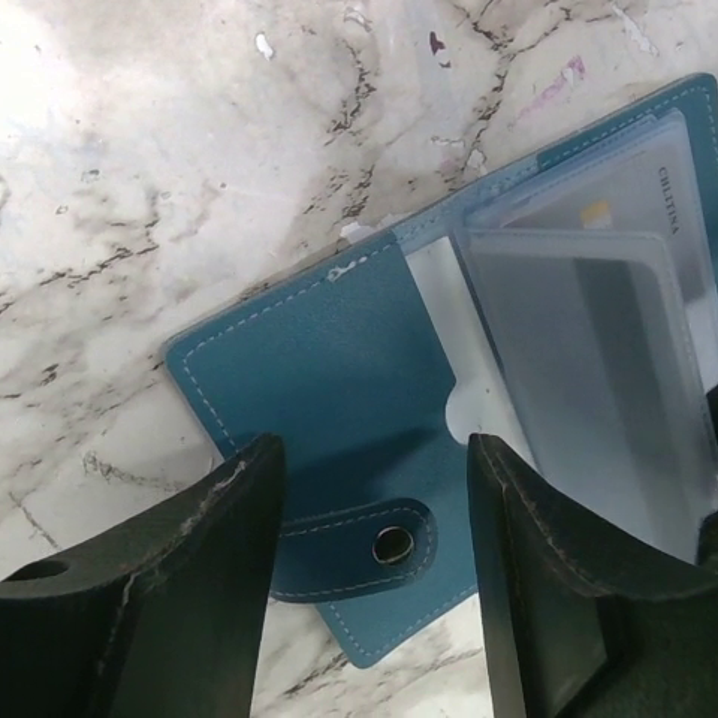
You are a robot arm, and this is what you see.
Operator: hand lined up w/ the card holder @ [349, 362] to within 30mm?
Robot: yes
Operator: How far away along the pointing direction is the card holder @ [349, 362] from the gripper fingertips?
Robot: about 19mm
